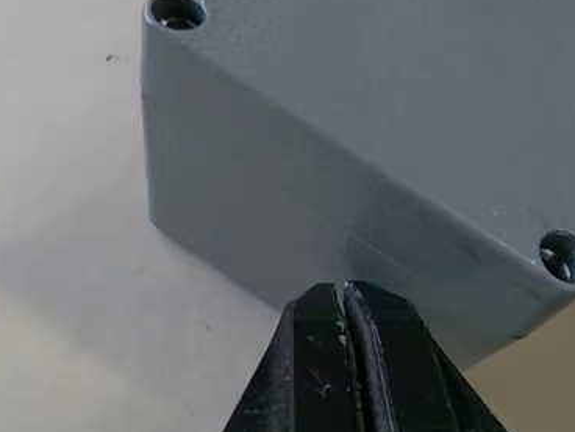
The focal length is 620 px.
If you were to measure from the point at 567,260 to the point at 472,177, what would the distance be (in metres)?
0.017

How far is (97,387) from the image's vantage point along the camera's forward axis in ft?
0.372

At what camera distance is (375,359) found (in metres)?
0.077

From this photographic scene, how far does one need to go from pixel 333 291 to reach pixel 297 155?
24 mm

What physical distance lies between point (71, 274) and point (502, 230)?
3.29 inches

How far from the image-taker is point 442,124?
8.2 centimetres

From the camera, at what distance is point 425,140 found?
0.266ft

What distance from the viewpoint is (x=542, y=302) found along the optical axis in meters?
0.082

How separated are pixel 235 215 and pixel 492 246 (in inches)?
1.71

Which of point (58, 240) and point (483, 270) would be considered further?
point (58, 240)

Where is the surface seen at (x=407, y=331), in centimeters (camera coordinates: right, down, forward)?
(1.6, 1.6, 8.3)

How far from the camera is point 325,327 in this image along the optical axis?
0.278 ft

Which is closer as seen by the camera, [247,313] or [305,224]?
[305,224]

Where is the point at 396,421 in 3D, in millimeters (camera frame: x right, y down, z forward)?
(11, 22, 64)

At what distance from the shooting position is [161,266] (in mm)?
127

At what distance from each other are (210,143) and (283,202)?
0.045 ft

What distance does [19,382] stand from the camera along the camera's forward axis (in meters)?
0.111

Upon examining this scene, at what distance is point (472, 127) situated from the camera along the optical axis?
0.084 metres

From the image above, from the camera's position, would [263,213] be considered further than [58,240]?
No

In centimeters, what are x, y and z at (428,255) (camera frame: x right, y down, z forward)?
(2.0, 0.6, 8.5)
